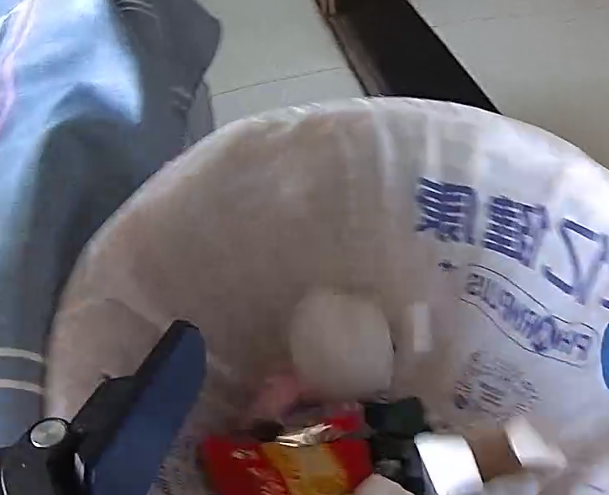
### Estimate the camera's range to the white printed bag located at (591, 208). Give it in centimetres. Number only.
22.8

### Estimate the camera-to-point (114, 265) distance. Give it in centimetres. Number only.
22.3

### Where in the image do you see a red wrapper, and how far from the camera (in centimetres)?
(280, 473), 26.1 cm

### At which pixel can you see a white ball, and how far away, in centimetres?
(341, 340), 34.0 cm

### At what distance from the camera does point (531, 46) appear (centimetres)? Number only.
110.1

